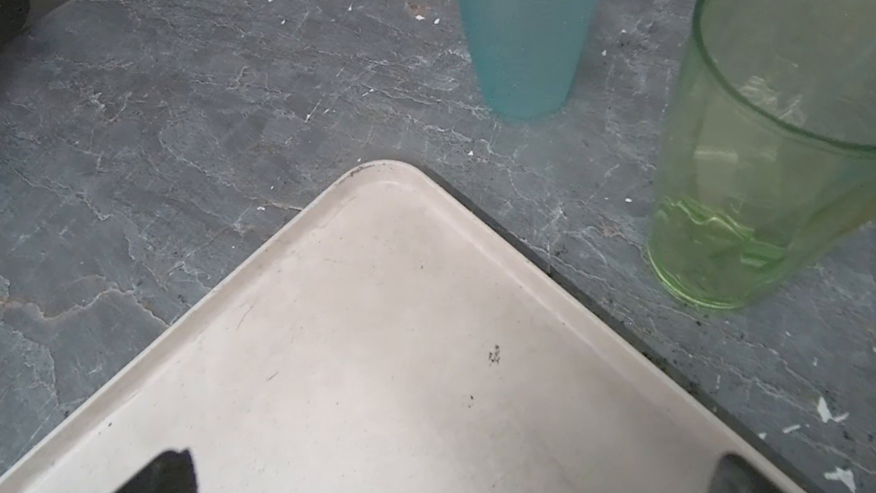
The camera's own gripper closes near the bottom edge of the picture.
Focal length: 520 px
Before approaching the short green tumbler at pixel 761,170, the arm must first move 9.1cm to the right and 1.9cm up.
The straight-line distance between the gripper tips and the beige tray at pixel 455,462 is 15.2cm.
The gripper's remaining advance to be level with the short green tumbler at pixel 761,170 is 8.0cm.
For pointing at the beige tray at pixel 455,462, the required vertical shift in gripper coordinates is down.
